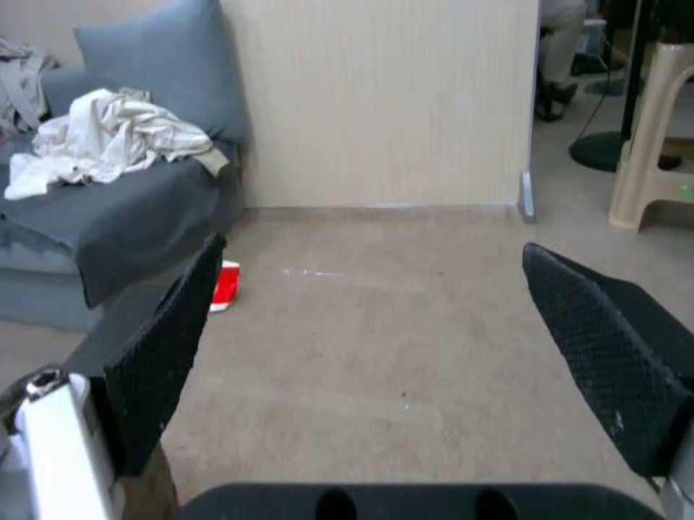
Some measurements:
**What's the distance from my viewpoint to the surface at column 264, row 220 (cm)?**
152.6 centimetres.

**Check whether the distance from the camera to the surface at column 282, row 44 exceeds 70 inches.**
No

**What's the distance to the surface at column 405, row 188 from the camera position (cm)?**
Somewhere near 143.0 centimetres.

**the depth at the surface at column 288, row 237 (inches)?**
54.3 inches or so.

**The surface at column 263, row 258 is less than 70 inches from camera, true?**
Yes

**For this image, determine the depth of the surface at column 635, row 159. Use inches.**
About 42.8 inches from the camera.

